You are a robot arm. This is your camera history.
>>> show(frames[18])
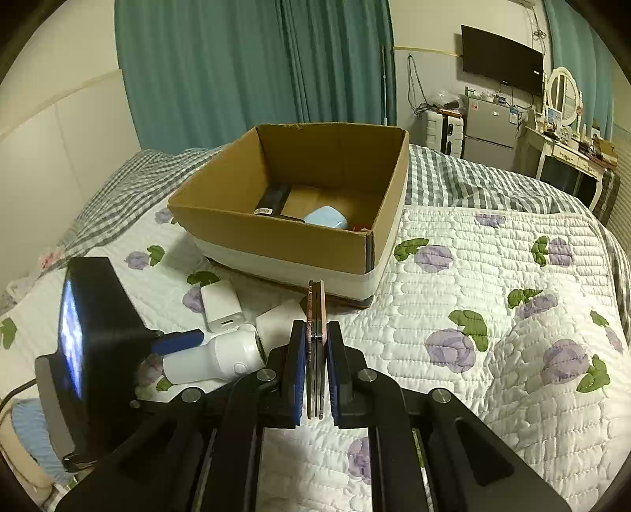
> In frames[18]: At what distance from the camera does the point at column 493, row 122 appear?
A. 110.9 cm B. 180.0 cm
A. 110.9 cm
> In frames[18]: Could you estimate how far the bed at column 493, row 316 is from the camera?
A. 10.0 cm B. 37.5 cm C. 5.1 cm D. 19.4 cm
D. 19.4 cm
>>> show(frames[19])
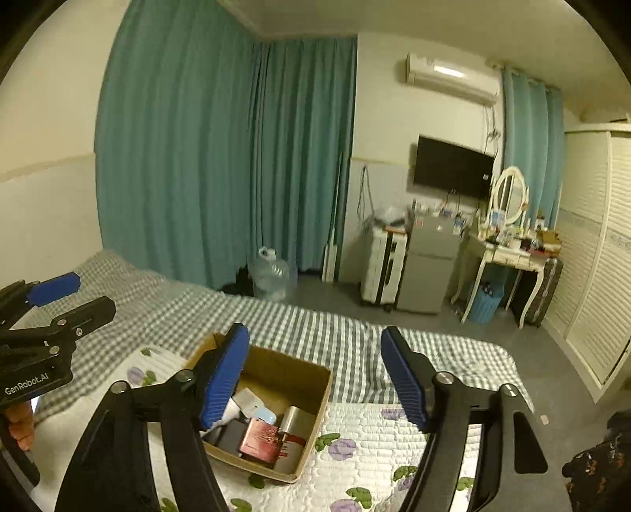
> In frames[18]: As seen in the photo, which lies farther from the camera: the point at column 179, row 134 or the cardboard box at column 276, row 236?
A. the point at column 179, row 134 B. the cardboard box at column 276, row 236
A. the point at column 179, row 134
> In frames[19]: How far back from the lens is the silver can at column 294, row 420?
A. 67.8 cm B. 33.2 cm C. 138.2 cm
B. 33.2 cm
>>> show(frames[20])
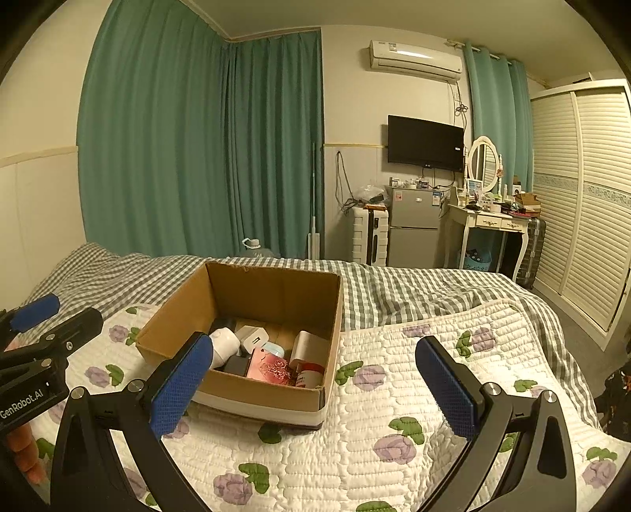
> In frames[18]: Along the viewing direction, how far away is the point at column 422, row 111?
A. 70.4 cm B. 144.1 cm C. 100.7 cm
B. 144.1 cm
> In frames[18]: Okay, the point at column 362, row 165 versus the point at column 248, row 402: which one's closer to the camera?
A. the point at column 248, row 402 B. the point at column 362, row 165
A. the point at column 248, row 402
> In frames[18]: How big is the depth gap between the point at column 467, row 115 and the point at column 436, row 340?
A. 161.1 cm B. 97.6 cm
B. 97.6 cm
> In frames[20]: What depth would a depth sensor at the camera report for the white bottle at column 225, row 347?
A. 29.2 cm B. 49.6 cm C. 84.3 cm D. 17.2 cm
A. 29.2 cm
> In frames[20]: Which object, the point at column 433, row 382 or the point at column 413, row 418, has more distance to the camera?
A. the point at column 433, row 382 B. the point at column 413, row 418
B. the point at column 413, row 418
